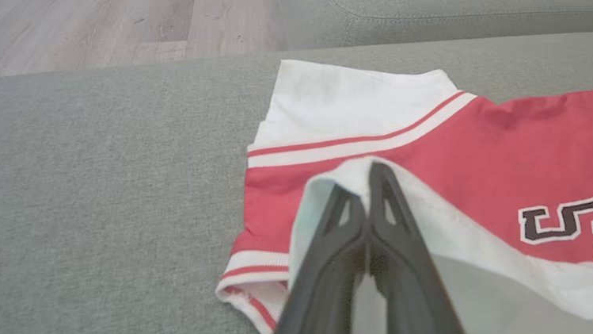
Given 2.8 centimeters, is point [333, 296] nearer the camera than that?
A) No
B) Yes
A

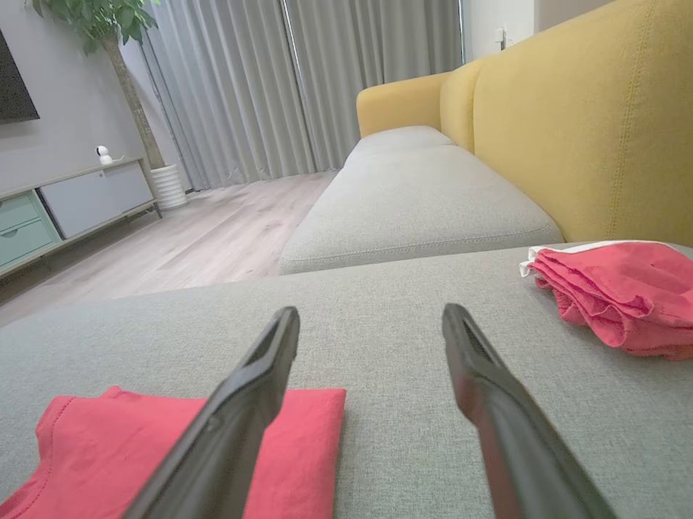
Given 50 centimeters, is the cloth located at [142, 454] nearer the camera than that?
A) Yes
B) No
A

